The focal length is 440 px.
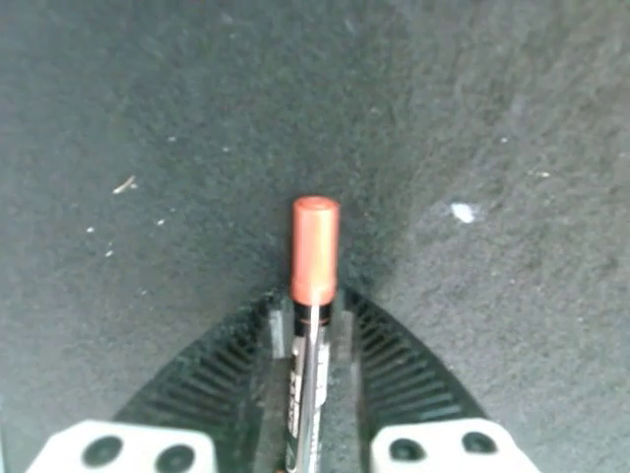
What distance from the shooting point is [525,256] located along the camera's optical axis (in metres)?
0.121

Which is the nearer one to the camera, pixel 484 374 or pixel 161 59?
pixel 161 59

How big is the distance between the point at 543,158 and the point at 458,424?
0.218ft

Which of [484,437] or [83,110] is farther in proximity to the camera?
[83,110]

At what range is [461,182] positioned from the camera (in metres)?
0.112

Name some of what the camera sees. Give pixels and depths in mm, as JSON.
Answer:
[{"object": "red-capped marker", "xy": [316, 250], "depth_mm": 115}]

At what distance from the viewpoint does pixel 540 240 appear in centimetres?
11.8

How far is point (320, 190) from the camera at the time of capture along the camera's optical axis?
0.370 feet

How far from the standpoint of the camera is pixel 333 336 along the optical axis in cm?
12.4

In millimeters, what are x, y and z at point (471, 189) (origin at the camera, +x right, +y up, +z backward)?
(37, 12, -112)

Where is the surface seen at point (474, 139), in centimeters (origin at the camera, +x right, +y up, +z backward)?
(3.6, 2.3, -10.6)

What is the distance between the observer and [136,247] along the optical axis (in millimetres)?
119

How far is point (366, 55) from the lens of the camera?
0.322 ft

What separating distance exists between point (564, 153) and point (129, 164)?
0.106m

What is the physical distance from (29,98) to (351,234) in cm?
8.3

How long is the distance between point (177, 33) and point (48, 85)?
0.032 m

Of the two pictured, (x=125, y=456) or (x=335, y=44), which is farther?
(x=335, y=44)

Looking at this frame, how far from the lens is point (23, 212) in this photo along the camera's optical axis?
0.114 metres
